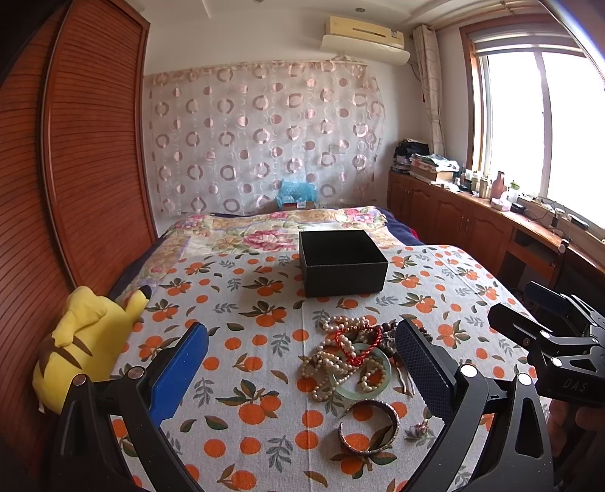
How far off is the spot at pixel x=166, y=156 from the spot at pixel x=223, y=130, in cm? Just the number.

60.2

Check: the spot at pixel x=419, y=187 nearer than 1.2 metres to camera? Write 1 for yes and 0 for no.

0

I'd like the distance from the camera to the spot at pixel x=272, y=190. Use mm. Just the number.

2163

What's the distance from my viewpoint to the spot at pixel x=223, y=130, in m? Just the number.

1.802

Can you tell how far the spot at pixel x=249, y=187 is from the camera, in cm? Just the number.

209.6

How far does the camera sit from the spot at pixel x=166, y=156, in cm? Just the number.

178.8

